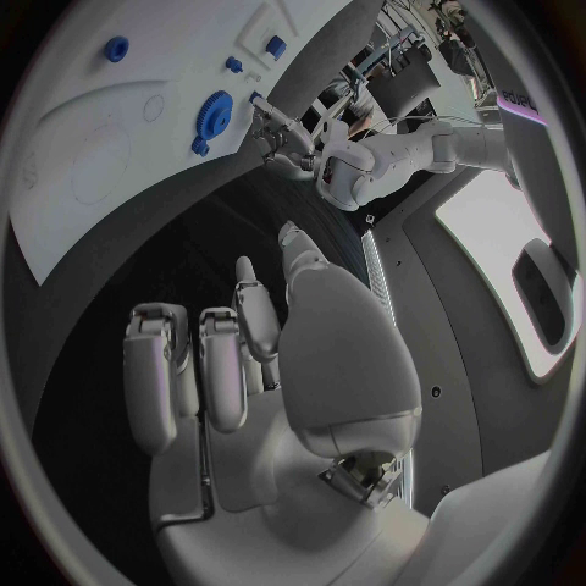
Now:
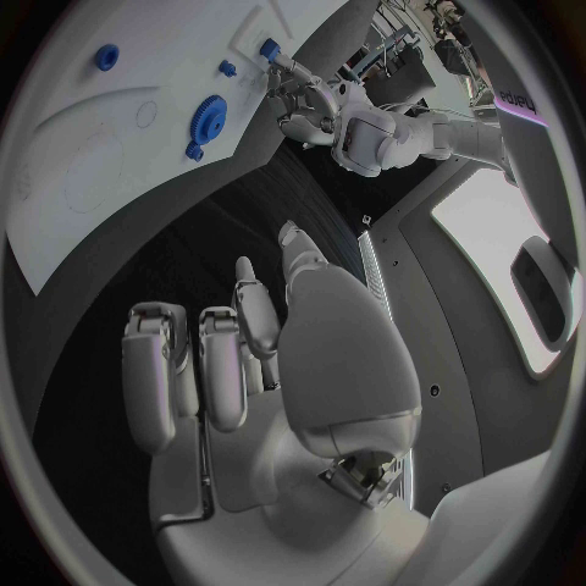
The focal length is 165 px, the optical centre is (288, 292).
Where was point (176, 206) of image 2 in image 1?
[181, 201]
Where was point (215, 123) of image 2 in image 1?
[221, 119]
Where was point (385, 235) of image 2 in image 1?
[388, 234]
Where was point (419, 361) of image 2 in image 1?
[420, 362]
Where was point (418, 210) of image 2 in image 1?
[421, 210]
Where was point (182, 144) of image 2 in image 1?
[188, 139]
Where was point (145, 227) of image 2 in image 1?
[150, 221]
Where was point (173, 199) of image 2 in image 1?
[178, 194]
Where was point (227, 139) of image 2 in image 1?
[232, 135]
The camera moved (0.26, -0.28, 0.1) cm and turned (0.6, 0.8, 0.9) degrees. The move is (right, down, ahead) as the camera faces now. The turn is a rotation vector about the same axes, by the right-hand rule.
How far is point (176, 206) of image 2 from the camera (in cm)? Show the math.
Same point in image 1: (181, 201)
Lens distortion: too large to triangulate
Estimated depth: about 26.8 cm
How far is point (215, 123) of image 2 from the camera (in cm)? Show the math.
Same point in image 1: (221, 119)
Lens distortion: too large to triangulate
Estimated depth: about 16.2 cm
